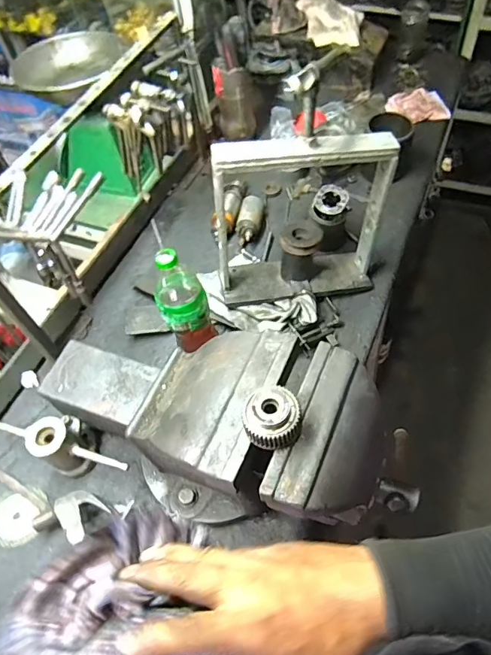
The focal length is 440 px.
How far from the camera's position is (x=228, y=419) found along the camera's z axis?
1.626 feet

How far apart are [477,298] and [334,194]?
1.171 meters

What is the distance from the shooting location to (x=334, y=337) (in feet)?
2.807

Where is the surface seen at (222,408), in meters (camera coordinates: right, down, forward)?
(-0.025, 0.098, 0.507)

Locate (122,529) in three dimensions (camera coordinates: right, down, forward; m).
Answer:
(-0.097, 0.162, 0.341)

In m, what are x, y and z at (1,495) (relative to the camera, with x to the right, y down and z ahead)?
(-0.412, 0.293, 0.757)

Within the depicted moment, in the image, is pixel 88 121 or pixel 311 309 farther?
pixel 88 121

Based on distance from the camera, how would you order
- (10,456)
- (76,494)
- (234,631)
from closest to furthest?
(234,631) → (76,494) → (10,456)

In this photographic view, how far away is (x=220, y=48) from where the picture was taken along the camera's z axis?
1.142 metres

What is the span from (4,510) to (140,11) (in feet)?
3.882

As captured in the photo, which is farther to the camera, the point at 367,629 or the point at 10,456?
the point at 10,456

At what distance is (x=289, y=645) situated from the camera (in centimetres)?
26.0

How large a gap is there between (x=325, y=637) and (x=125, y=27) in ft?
4.542

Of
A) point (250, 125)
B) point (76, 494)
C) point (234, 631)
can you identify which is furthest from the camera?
point (250, 125)

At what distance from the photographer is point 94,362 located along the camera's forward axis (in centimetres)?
70.7

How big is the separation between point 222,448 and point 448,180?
202.6 centimetres

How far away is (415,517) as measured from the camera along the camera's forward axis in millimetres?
1196

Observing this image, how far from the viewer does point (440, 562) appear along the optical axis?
283 mm

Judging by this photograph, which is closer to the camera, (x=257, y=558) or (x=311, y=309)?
(x=257, y=558)

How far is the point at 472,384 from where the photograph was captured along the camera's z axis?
1.631 m

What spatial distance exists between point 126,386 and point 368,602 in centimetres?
49.1

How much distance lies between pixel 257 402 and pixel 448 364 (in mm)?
1378

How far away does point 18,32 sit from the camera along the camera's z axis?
4.502 ft
